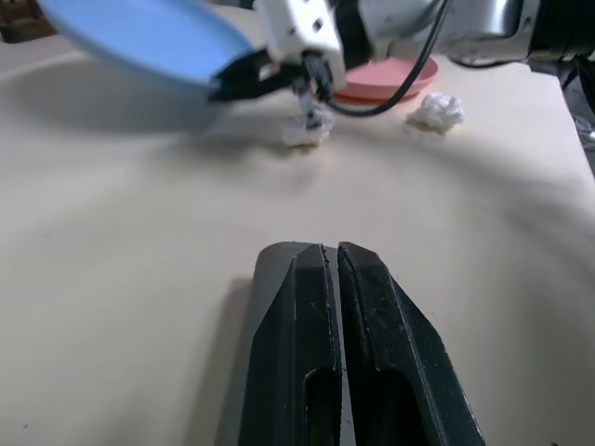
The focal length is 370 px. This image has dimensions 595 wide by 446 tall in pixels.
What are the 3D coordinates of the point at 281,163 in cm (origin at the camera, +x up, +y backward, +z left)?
(4.7, -28.5, 1.3)

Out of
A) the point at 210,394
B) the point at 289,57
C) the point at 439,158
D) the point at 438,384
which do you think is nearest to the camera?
the point at 438,384

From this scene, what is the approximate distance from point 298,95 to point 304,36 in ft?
0.151

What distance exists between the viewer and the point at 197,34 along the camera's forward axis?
37.7 centimetres

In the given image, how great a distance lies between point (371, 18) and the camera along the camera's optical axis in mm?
263

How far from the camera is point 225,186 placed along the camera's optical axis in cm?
26.1

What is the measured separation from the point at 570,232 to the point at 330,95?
0.191 m

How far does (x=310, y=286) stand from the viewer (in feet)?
0.235

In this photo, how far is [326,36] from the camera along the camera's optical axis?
0.238 metres

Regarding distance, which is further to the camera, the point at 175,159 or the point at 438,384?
the point at 175,159

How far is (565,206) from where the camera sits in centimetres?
27.2

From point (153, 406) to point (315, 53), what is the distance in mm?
218

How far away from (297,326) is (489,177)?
283 millimetres

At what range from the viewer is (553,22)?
0.797ft

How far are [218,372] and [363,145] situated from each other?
8.76 inches

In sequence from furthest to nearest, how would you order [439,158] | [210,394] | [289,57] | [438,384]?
1. [439,158]
2. [289,57]
3. [210,394]
4. [438,384]

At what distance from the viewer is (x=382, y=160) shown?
0.299 meters

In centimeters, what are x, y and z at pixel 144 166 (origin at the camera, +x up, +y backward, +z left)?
(4.3, -27.1, 11.3)

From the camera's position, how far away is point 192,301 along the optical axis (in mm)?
187

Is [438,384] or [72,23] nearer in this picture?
[438,384]

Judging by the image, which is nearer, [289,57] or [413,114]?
[289,57]

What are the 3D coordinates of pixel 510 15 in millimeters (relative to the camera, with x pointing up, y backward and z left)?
(142, -246, -145)
